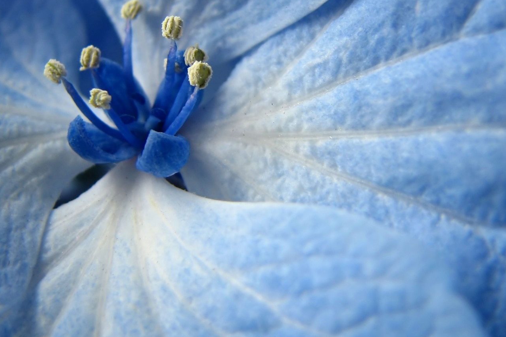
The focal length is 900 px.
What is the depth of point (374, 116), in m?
0.031
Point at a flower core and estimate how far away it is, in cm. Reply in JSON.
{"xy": [133, 103], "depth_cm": 3.6}
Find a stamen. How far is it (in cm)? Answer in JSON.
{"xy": [129, 71], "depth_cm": 3.6}
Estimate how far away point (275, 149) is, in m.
0.033
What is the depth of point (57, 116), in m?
0.036
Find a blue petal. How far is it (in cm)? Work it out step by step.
Position in the image: (229, 270)
Endpoints: (43, 259), (469, 308)
Span in the image = √((469 − 43)² + (308 − 259)²) = 429 px
Actual span ≈ 1.4 cm
Distance from the camera = focal length × actual span ÷ span in the image = 900 × 1.4 ÷ 429 = 2.9 cm
